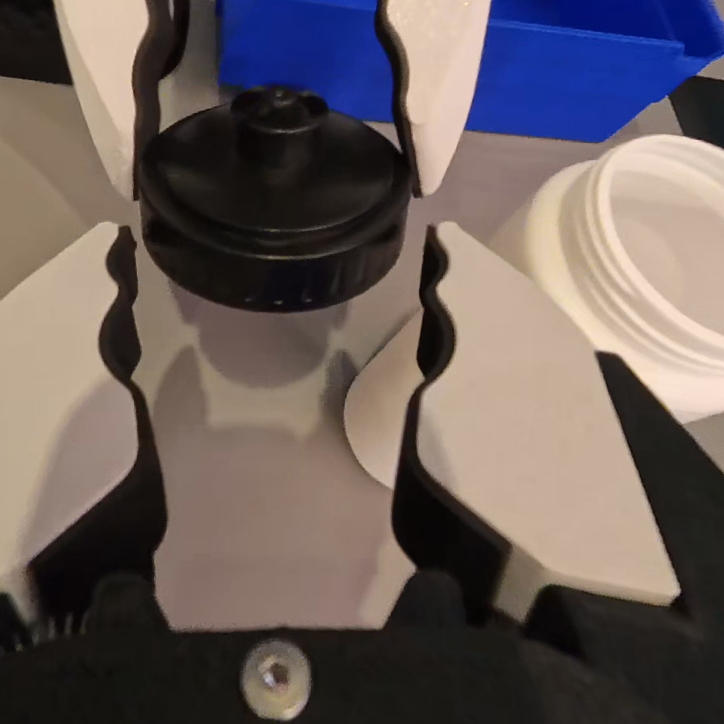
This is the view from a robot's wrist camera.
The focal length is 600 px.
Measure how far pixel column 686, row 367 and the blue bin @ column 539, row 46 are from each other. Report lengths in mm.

That's roughly 254 millimetres.

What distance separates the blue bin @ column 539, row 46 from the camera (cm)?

I'd estimate 32.7 centimetres.

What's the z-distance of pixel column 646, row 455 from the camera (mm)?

It's about 83 millimetres away.

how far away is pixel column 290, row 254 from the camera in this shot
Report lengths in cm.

The camera is 11.8 centimetres from pixel column 290, row 254.

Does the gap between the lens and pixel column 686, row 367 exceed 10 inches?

Nope

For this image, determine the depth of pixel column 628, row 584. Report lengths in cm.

I'd say 7.0 centimetres.

